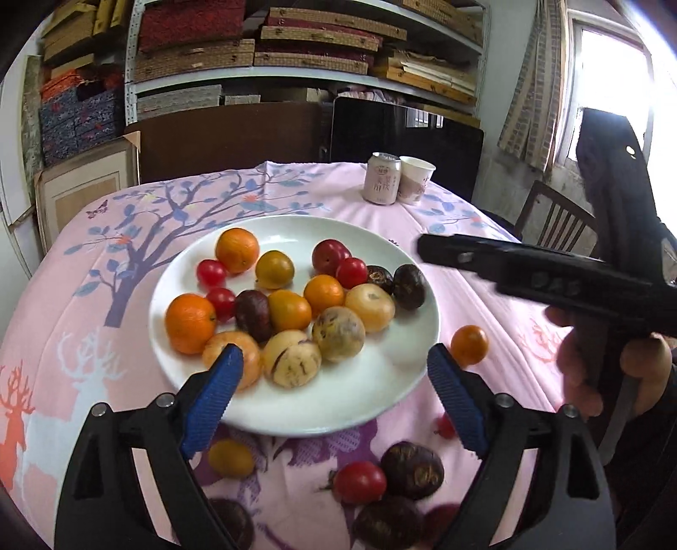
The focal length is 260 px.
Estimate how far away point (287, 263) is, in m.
0.240
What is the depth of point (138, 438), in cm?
5.3
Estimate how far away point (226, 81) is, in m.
0.846
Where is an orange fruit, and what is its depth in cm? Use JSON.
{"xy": [469, 344], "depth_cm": 19.9}
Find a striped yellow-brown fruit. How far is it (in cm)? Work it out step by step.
Position in the image: (338, 334)
Edge pixels: (325, 309), (351, 357)
Apparent span = sqrt((351 - 325)^2 + (357 - 309)^2) = 55 px
True span: about 4.0 cm
Distance from the camera = focal length * true span / apparent span = 260 * 4.0 / 55 = 18.9 cm
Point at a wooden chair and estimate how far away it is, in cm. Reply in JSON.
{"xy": [554, 221], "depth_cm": 65.1}
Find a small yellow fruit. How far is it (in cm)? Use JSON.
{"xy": [230, 458], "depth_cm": 11.7}
